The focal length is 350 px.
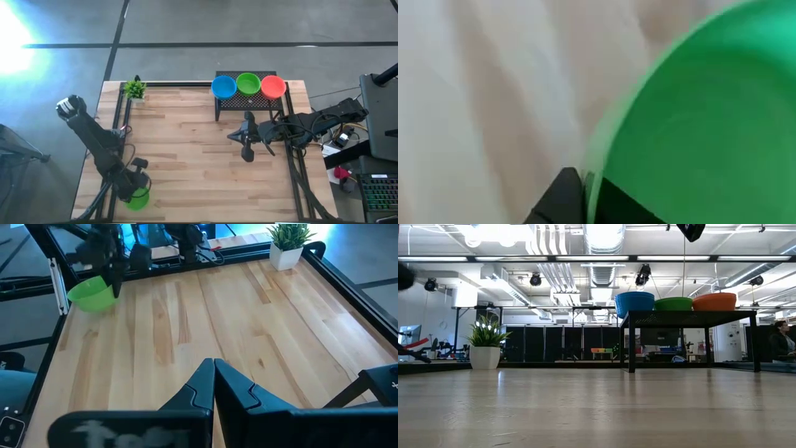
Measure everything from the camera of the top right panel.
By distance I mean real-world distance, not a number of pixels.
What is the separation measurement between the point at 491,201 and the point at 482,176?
0.49 inches

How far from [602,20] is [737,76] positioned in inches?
2.72

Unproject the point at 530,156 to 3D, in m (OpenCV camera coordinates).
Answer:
(-0.031, 0.021, 0.160)

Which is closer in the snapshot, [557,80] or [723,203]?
[723,203]

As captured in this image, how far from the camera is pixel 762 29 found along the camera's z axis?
0.404 feet

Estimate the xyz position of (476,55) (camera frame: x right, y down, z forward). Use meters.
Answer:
(-0.056, -0.027, 0.158)

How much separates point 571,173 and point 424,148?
3.36 inches

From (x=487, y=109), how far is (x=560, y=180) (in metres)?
0.076

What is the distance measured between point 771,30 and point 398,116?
5.98 inches

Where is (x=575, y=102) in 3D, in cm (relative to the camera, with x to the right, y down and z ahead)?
(-1.1, -0.4, 16.7)

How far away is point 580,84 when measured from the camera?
0.168 m

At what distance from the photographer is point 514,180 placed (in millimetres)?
157

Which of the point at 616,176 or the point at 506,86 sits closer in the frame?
the point at 616,176

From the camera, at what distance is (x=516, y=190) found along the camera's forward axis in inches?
6.17

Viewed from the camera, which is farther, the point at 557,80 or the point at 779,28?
the point at 557,80

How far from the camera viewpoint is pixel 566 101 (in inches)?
6.53

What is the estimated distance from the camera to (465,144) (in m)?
0.153

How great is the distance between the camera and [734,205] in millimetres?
143

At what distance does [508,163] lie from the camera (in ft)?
0.515

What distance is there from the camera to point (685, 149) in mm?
139

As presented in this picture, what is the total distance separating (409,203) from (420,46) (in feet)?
0.236
